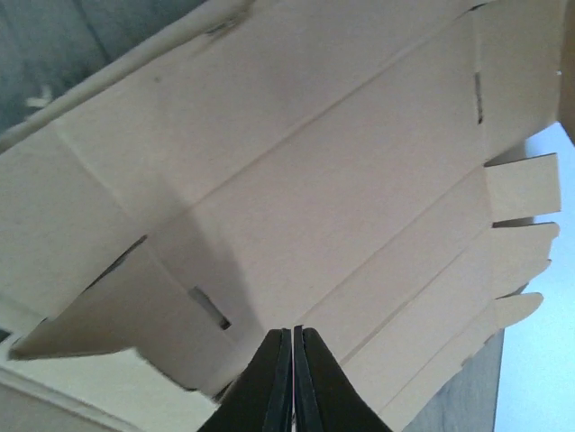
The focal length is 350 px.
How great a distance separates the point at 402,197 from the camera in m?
0.188

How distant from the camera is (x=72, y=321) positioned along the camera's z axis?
0.122 meters

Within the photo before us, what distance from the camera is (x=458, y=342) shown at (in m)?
0.295

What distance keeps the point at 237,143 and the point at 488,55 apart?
142 mm

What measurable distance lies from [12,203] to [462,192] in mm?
218

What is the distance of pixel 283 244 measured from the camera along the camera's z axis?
0.161 m

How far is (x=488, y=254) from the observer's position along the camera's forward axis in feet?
0.862

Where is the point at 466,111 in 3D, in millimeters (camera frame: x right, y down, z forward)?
(97, -56, 189)

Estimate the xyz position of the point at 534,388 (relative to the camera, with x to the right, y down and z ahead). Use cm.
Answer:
(28.3, 19.7, 39.4)

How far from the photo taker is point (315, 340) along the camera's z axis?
81 millimetres

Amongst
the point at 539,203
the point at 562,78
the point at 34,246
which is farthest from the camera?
the point at 539,203

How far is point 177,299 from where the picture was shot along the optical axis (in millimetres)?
144

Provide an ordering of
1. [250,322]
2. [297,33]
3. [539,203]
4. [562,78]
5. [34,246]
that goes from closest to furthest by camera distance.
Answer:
[34,246]
[297,33]
[250,322]
[562,78]
[539,203]

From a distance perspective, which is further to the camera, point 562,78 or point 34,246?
point 562,78

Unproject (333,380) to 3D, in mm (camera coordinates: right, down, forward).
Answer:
(8, 29, 63)

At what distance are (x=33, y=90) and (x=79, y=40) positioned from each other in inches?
0.77

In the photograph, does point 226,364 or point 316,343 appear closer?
point 316,343

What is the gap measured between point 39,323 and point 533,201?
28.0 centimetres

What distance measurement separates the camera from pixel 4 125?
10.0cm

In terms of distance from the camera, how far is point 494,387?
0.399 metres

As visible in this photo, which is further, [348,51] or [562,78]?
[562,78]

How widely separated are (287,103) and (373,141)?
50mm

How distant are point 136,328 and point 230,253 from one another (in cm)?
4.7
